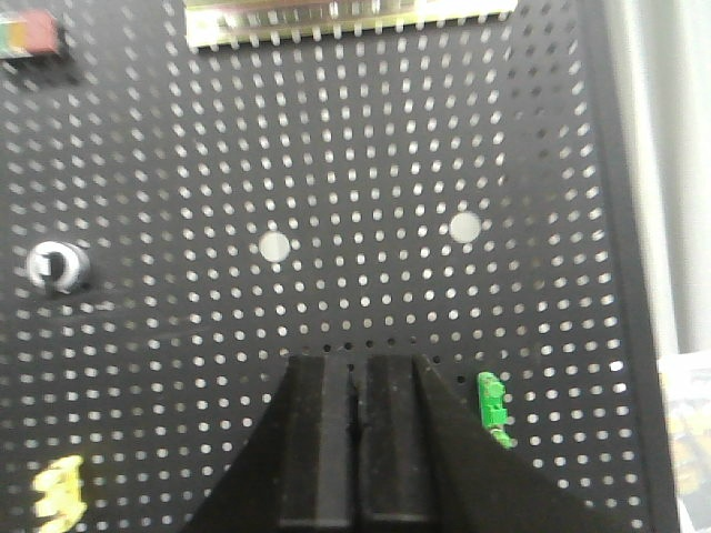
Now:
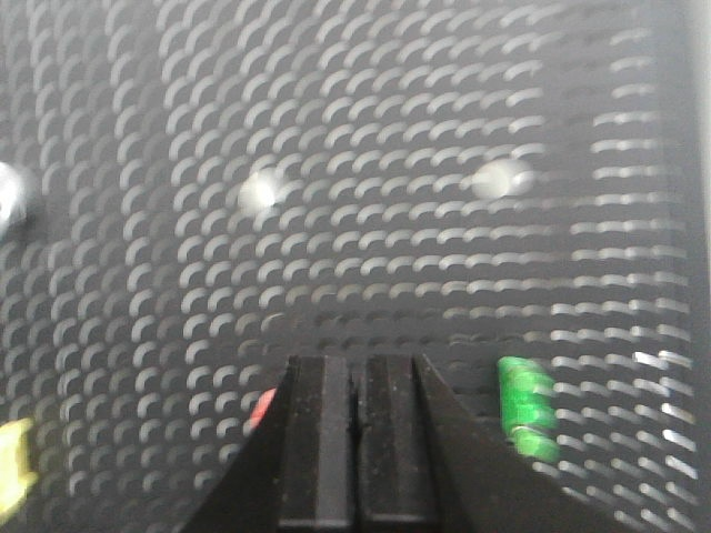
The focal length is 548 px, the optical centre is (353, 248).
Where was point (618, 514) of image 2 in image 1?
[588, 504]
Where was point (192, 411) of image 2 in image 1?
[220, 436]
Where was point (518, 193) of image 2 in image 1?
[486, 236]
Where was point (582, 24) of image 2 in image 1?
[531, 99]
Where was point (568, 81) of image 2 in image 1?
[522, 144]
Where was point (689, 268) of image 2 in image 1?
[631, 292]
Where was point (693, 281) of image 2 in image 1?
[635, 303]
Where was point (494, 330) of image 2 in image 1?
[474, 351]
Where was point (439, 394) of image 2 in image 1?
on the gripper
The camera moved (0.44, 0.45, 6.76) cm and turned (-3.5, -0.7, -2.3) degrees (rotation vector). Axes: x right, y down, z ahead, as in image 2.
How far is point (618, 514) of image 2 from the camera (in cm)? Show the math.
Match in image 1: (588, 504)
Lens distortion: small
Without the rotation = (588, 504) rotated by (3.5, 0.7, 2.3) degrees = (580, 475)
Disparity in y = 475 - 514 = -39 px
Pixels from centre = 475 - 248 = 227 px
Depth = (focal length × move down - pixels from centre × move ahead) / disparity = (548 × 0.45 - 227 × 6.76) / (-39) = (246.6 - 1534.52) / (-39) = -1287.92 / (-39) = 33.0 cm
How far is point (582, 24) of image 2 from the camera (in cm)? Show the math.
Match in image 1: (531, 99)
Lens distortion: small
Without the rotation = (531, 99) rotated by (3.5, 0.7, 2.3) degrees = (548, 69)
Disparity in y = 69 - 24 = 45 px
Pixels from centre = 69 - 248 = -179 px
Depth = (focal length × move down - pixels from centre × move ahead) / disparity = (548 × 0.45 - (-179) × 6.76) / 45 = (246.6 - (-1210.04)) / 45 = 1456.64 / 45 = 32.4 cm
